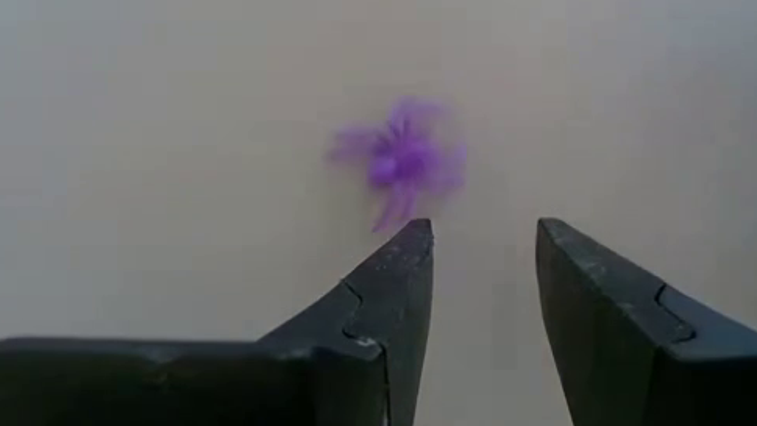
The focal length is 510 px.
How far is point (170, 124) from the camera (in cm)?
12.5
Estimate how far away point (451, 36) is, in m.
0.133
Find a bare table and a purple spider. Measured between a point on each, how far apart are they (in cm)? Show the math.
Bare table: pixel (106, 42), depth: about 12.5 cm
Purple spider: pixel (397, 158), depth: about 12.9 cm
Gap across the image: about 7.8 cm
Depth gap = 12.9 - 12.5 = 0.4 cm
Distance = sqrt(gap across the image^2 + depth gap^2) = sqrt(7.8^2 + 0.4^2) = 7.8 cm
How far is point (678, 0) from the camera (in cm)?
13.9
